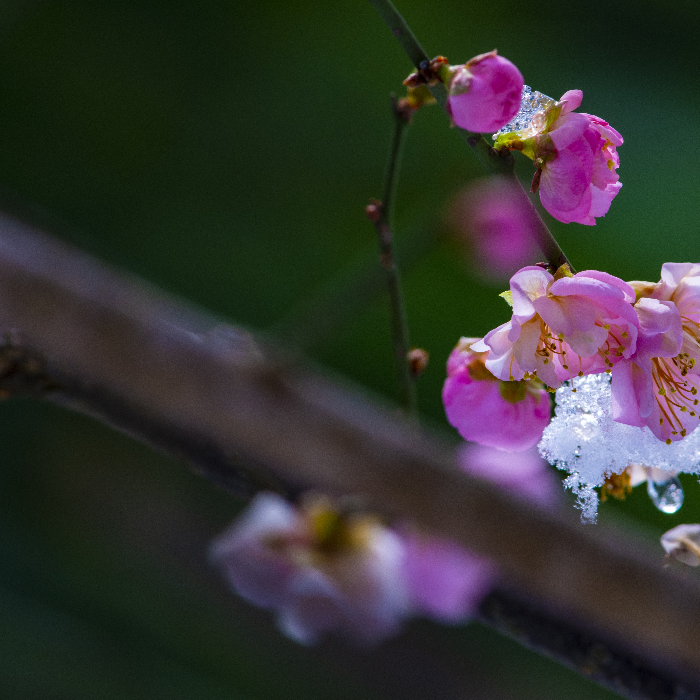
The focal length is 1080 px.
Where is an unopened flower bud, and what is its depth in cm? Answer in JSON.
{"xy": [484, 92], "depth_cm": 15.7}
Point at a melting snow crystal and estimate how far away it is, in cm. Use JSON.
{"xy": [628, 444], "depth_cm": 15.5}
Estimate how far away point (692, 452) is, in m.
0.156
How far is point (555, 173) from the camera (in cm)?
16.4
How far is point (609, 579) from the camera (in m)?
0.145
